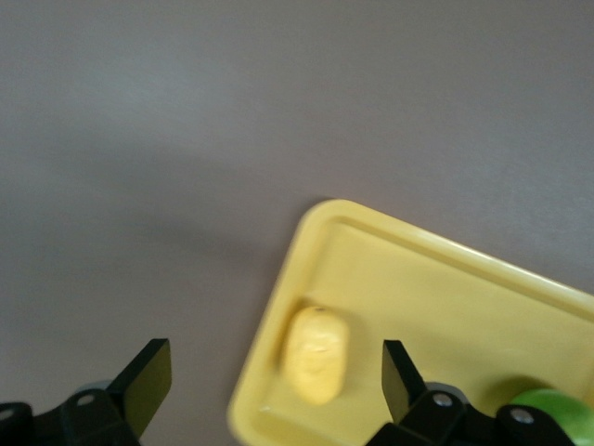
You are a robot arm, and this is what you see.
Relative to the camera, the yellow tray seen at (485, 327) sits at a depth of 33 cm.
The left/right displacement of the yellow tray relative to the tool tip is 18 cm right.
